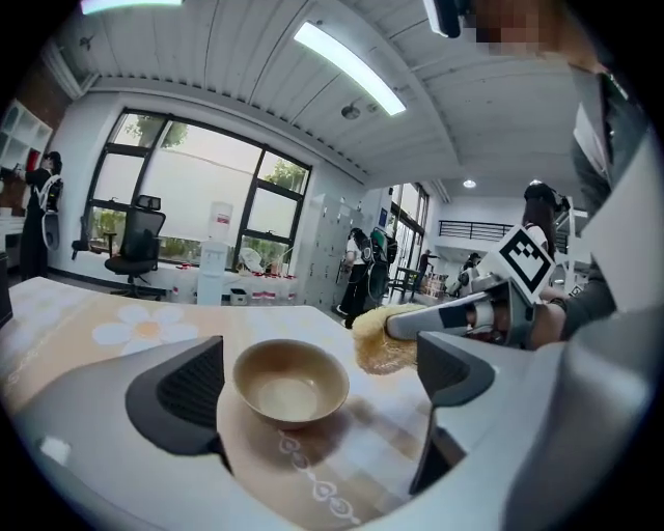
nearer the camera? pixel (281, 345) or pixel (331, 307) Pixel (281, 345)
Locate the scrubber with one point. (379, 341)
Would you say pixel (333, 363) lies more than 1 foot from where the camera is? No
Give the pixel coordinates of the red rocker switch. I can't see the red rocker switch here.
